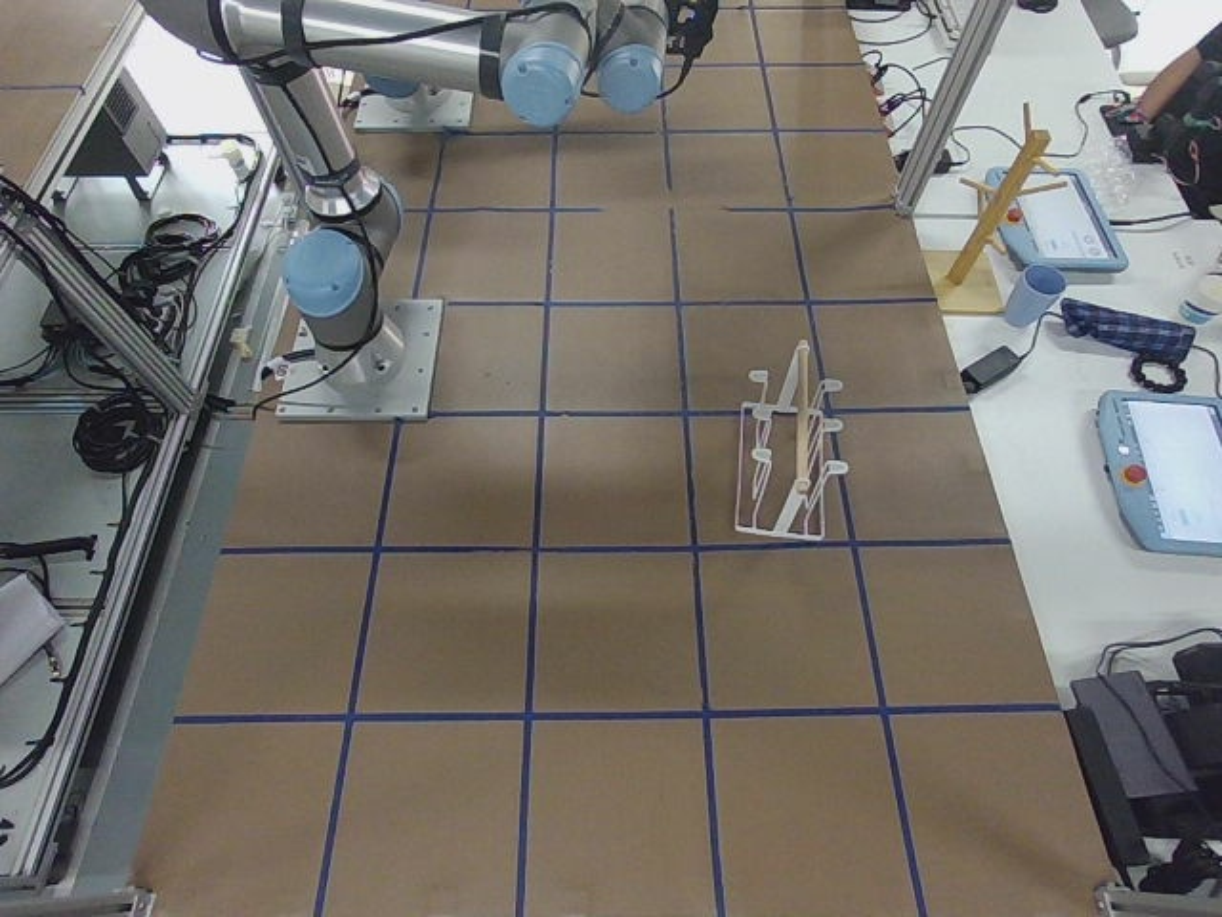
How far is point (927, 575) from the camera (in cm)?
103.4
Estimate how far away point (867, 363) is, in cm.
122.4
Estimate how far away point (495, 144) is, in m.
1.520
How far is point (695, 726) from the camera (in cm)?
93.7
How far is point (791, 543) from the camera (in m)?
1.062
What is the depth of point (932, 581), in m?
1.030
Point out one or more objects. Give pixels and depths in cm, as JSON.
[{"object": "white wire cup rack", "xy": [781, 451], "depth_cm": 113.8}, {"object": "white paper cup", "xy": [1201, 300], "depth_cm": 130.8}, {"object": "wooden mug tree stand", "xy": [969, 281], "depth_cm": 140.0}, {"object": "blue plaid cloth", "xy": [1140, 339], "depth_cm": 130.7}, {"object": "blue cup on desk", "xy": [1037, 287], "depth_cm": 130.3}, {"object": "black bead bracelet", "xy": [1137, 365], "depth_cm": 130.7}]
